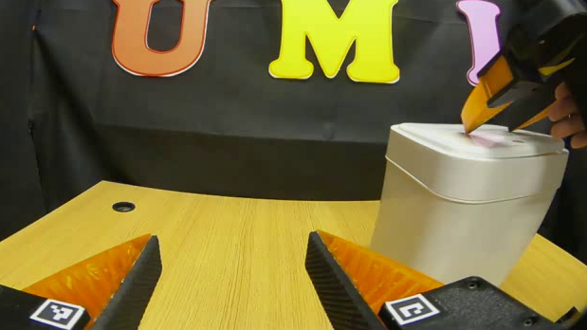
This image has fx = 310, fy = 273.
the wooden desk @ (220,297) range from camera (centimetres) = 39.5
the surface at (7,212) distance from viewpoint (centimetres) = 55.2
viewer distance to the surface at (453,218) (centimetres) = 25.4
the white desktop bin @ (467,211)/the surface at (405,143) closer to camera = white desktop bin @ (467,211)
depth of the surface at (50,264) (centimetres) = 35.0
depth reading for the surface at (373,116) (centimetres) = 75.1
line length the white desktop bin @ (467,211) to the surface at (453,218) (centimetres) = 1.4
